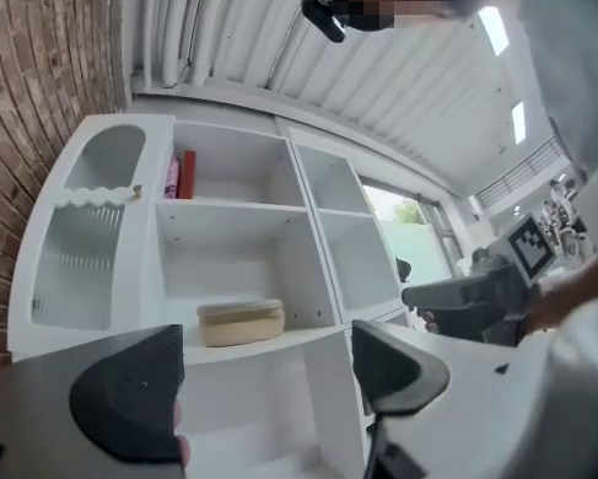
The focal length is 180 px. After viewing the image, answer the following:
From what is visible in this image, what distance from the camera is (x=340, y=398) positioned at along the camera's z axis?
1.299ft

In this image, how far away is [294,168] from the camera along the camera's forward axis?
1.915ft

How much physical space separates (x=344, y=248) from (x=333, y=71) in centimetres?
150.8

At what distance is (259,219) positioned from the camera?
492 millimetres

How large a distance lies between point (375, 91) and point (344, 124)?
44.5cm

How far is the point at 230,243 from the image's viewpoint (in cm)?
58.5

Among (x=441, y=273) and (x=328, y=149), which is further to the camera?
(x=441, y=273)

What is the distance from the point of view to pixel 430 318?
211 mm

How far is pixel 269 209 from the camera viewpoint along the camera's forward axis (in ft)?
1.511

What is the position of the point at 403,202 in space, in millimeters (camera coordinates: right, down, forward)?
(1602, -565, 2669)

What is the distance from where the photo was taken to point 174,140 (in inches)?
19.09

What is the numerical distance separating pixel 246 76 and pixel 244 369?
180.9 centimetres

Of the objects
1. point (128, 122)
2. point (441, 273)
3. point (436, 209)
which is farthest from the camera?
point (436, 209)

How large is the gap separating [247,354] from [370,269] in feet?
1.715

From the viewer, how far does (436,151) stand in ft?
7.539

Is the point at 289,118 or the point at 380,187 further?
the point at 380,187

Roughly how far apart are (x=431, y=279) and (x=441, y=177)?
1.852 m

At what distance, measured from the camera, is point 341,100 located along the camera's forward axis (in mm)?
1500

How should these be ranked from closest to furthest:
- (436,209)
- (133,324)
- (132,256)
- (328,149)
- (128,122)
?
(133,324), (132,256), (128,122), (328,149), (436,209)

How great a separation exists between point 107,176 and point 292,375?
3.015 feet

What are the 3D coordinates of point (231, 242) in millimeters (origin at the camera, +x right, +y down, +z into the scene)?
(-222, 10, 582)

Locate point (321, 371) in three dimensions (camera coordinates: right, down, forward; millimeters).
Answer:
(73, 382, 474)

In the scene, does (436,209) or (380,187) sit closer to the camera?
(380,187)
